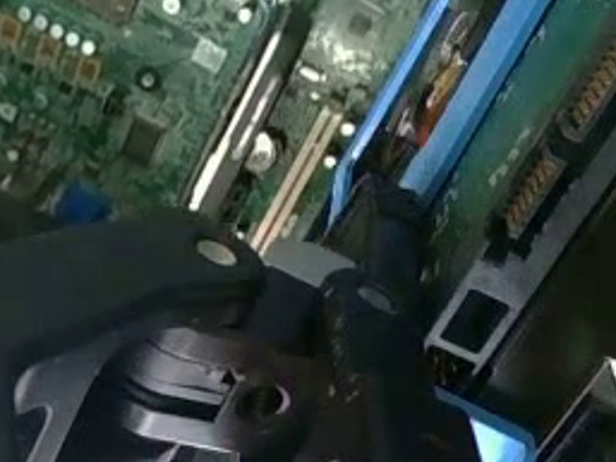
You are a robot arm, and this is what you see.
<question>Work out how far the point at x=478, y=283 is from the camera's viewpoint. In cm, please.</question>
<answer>11.9 cm</answer>
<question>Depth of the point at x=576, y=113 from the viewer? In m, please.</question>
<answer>0.113 m</answer>
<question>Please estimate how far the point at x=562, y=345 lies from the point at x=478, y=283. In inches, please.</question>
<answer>0.6 in</answer>
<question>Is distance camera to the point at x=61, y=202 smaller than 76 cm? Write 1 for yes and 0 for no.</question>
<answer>1</answer>
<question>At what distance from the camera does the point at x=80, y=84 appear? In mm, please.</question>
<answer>449 mm</answer>
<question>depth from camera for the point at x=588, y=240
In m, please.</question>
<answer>0.116 m</answer>
